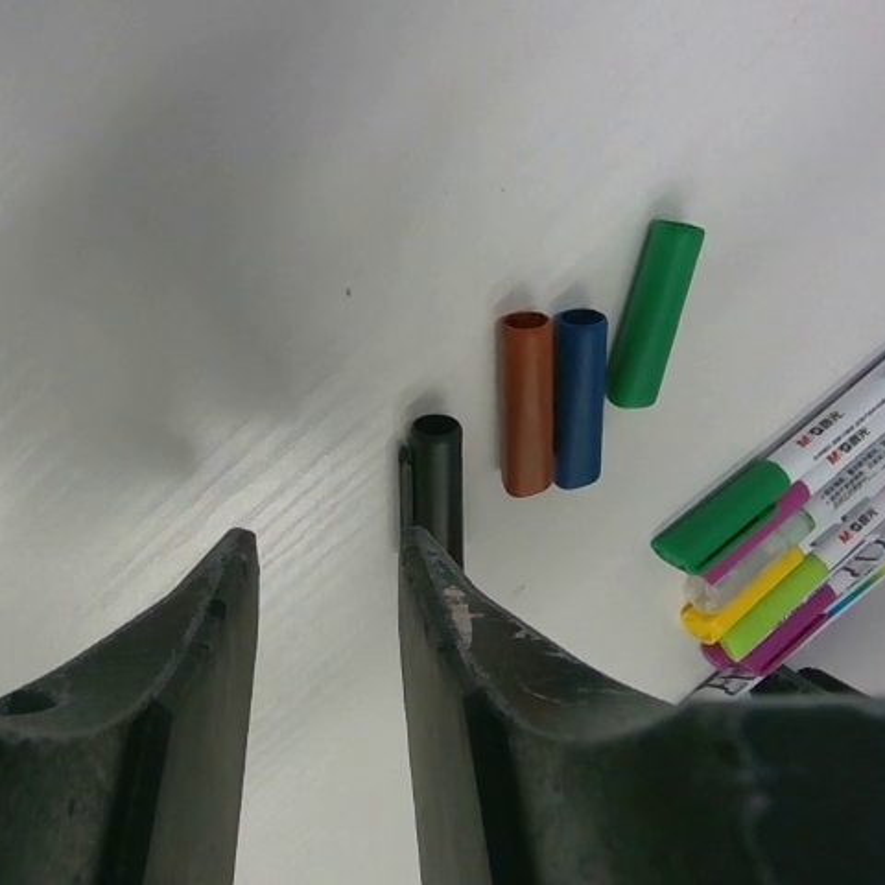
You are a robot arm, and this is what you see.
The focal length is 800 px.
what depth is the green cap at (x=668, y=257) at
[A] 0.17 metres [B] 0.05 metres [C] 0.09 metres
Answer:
[A]
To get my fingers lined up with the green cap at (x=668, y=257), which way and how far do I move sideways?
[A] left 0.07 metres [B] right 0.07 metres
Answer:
[B]
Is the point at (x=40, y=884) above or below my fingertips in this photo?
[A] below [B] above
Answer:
[A]
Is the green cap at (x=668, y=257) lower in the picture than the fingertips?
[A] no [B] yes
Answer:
[A]
